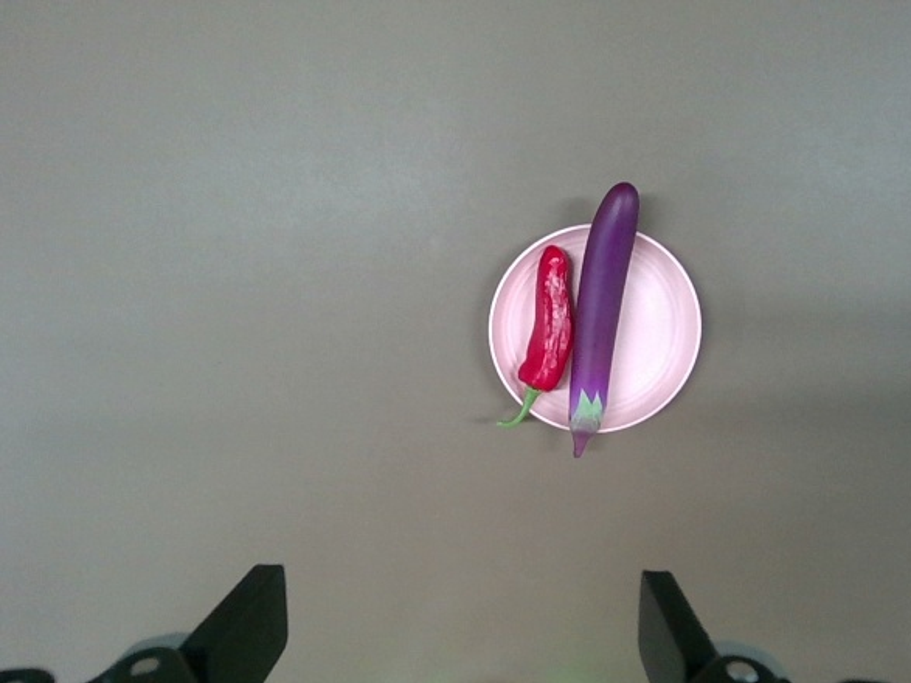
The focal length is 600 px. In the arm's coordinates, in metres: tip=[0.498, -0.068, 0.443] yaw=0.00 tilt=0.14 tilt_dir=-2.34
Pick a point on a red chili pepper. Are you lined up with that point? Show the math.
Red chili pepper: pixel (550, 345)
Spot straight below the gripper: (532, 364)
Offset right in the image ≈ 0.017 m
Offset up in the image ≈ 0.018 m
Image right, in the arm's axes = (cos(yaw), sin(yaw)) = (cos(0.00), sin(0.00)) = (1.000, 0.000)
Image up, in the arm's axes = (-sin(yaw), cos(yaw)) = (0.000, 1.000)
Move = offset right × image right + offset up × image up = 0.017 × (1.000, 0.000) + 0.018 × (0.000, 1.000) = (0.017, 0.018) m
New position = tip + move = (0.498, -0.068) + (0.017, 0.018) = (0.515, -0.050) m
Length of the move = √(0.017² + 0.018²) = 0.025 m
Lined up (within 0.02 m)? 0.025 ≥ 0.02, so no
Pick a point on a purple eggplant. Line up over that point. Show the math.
Purple eggplant: pixel (615, 221)
Spot straight below the gripper: (532, 364)
Offset right in the image ≈ 0.072 m
Offset up in the image ≈ 0.126 m
Image right, in the arm's axes = (cos(yaw), sin(yaw)) = (cos(0.00), sin(0.00)) = (1.000, 0.000)
Image up, in the arm's axes = (-sin(yaw), cos(yaw)) = (0.000, 1.000)
Move = offset right × image right + offset up × image up = 0.072 × (1.000, 0.000) + 0.126 × (0.000, 1.000) = (0.072, 0.126) m
New position = tip + move = (0.498, -0.068) + (0.072, 0.126) = (0.570, 0.058) m
Length of the move = √(0.072² + 0.126²) = 0.145 m
Lined up before the move (within 0.02 m)? 0.145 ≥ 0.02, so no
